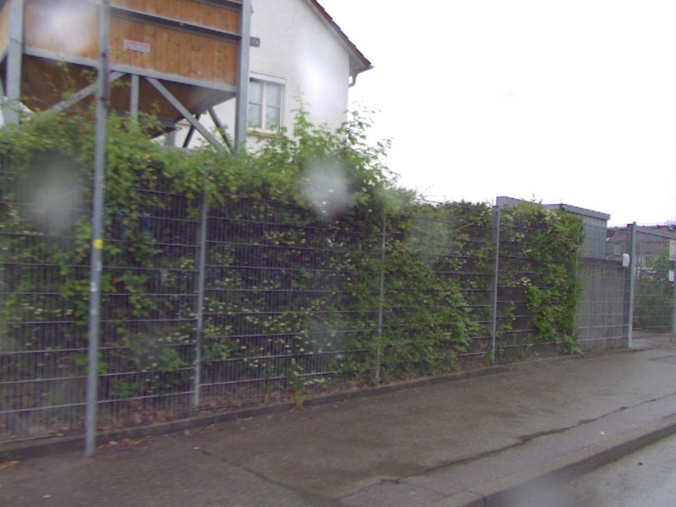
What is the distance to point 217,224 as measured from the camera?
6.21 m

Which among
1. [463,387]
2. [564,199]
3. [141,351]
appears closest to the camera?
[141,351]

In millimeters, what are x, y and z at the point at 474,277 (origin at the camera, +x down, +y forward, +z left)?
(308, 9169, -1715)

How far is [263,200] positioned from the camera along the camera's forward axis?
6247mm

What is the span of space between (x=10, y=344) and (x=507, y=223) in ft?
23.3

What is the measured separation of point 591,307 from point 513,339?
109 inches

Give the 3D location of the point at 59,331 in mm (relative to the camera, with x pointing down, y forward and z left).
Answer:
(568, 4863, 2109)

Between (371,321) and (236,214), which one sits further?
(371,321)

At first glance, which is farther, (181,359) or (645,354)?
(645,354)

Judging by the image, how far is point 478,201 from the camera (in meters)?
9.32

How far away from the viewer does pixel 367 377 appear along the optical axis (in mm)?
7422

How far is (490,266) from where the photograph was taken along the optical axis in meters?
9.45

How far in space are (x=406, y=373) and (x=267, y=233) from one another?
2.65m

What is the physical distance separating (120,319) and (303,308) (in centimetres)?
206

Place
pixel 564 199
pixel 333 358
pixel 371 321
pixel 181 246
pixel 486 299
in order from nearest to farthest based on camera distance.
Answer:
pixel 181 246 < pixel 333 358 < pixel 371 321 < pixel 486 299 < pixel 564 199

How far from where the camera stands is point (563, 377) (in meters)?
9.17

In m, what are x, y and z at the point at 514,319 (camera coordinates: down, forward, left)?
(0.89, 9.91, -2.38)

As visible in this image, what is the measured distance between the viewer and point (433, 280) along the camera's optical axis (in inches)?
328

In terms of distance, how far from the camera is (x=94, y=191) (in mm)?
4963

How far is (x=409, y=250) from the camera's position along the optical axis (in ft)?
25.8

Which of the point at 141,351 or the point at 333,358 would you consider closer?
the point at 141,351

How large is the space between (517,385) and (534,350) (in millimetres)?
2144

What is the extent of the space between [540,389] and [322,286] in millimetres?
2973
